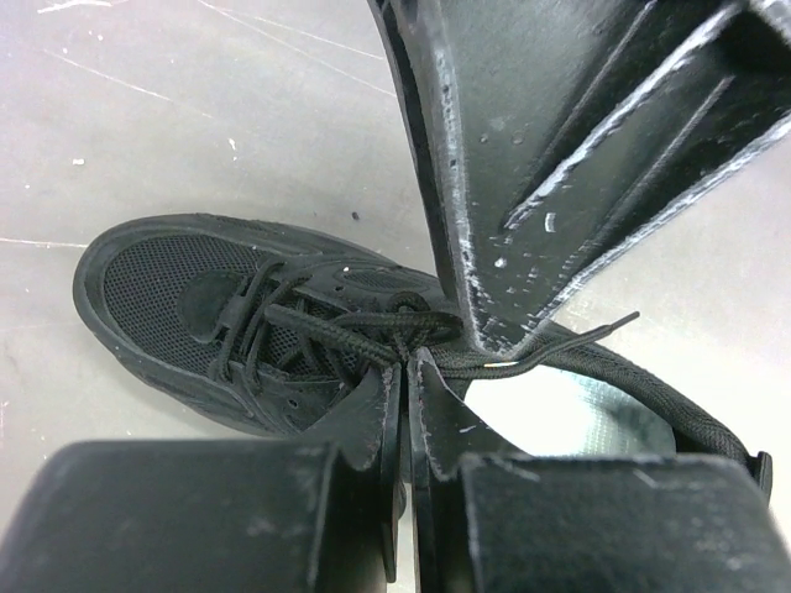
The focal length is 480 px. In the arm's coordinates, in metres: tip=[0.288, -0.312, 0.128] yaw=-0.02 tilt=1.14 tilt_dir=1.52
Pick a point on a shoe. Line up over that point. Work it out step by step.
Shoe: pixel (256, 321)
Where the gripper would land: (395, 389)
Gap right in the picture: about -0.053 m
Gap up in the picture: about 0.017 m
Picture right, in the arm's axes = (cos(yaw), sin(yaw)) = (cos(-0.02), sin(-0.02)) = (1.000, -0.020)
Picture up, in the arm's axes = (-sin(yaw), cos(yaw)) = (0.020, 1.000)
Move = gap right * picture right + gap up * picture up = -0.053 * (1.000, -0.020) + 0.017 * (0.020, 1.000) = (-0.053, 0.018) m
Target = tip + move = (0.288, -0.312) + (-0.053, 0.018) = (0.235, -0.294) m
Length of the move = sqrt((-0.053)^2 + 0.018^2) = 0.056 m
Lined up before the move (within 0.02 m)? 0.056 >= 0.02, so no
